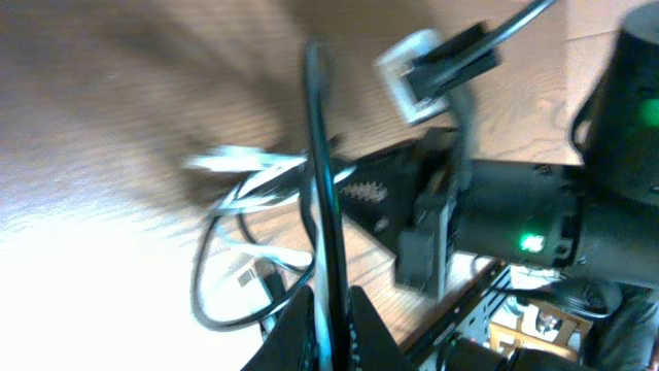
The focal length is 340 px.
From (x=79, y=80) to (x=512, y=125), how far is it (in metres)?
0.556

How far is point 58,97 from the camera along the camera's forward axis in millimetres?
171

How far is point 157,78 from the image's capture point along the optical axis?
20.0 cm

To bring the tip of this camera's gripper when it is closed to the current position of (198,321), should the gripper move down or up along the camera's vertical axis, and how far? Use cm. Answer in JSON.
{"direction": "down", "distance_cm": 5.9}

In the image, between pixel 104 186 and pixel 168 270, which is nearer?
pixel 104 186

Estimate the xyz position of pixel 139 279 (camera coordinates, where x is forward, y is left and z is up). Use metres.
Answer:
(0.203, 0.118, -0.057)

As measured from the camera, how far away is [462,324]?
1.397 feet

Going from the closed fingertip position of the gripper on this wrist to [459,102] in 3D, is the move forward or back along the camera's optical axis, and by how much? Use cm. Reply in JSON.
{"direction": "forward", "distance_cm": 6.5}

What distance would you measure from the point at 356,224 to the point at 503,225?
0.284 ft

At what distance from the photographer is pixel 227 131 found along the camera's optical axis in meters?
0.231

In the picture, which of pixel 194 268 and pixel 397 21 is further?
pixel 397 21

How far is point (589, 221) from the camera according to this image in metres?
0.148

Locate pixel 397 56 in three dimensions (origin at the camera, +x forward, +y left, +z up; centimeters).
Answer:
(16.2, -3.2, 6.3)

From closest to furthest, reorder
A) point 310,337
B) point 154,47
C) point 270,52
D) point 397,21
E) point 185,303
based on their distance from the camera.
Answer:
point 310,337 → point 154,47 → point 185,303 → point 270,52 → point 397,21

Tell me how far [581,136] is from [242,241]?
21.1cm

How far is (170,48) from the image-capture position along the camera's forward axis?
20.3 centimetres

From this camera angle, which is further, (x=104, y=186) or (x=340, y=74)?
(x=340, y=74)

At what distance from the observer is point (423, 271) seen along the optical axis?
17.2cm

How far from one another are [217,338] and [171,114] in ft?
0.519

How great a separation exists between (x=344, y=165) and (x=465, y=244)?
0.276 feet

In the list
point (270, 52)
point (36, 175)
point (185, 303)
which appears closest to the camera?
point (36, 175)

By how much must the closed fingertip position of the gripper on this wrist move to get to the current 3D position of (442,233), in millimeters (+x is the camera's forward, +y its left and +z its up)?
(69, -55, 11)

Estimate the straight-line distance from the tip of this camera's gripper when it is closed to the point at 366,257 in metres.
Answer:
0.245

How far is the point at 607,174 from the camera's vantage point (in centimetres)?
13.6

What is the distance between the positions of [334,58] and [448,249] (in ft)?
0.625

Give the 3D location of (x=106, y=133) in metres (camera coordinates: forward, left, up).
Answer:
(0.186, 0.126, 0.029)

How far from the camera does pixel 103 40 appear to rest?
7.12 inches
